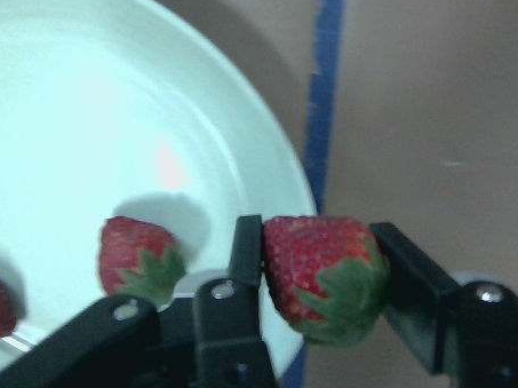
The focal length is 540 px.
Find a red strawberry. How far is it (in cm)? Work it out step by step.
Pixel: (327, 270)
Opposite edges: (326, 216), (326, 343)
Apparent size = 343 - 216 = 127 px
Physical size ≈ 3.0 cm
Distance from the camera = focal length · physical size / apparent size = 540 · 3.0 / 127 = 12.8 cm
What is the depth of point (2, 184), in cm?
21.7
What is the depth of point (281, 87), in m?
0.20
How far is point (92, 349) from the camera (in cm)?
9.4
